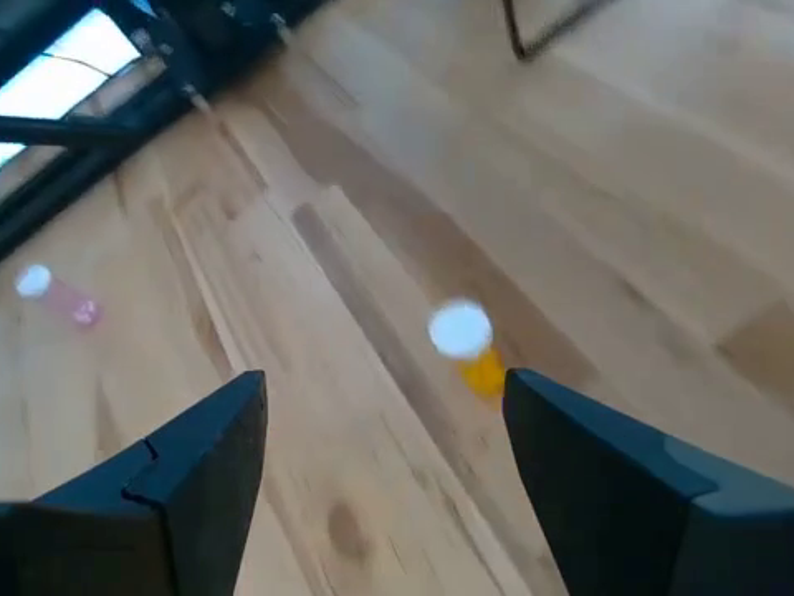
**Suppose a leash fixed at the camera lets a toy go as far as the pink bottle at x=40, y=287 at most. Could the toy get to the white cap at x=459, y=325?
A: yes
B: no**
A

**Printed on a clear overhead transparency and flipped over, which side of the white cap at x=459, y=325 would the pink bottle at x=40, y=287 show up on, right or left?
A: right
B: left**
A

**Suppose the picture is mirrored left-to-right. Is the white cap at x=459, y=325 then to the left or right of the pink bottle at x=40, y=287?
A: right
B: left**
B

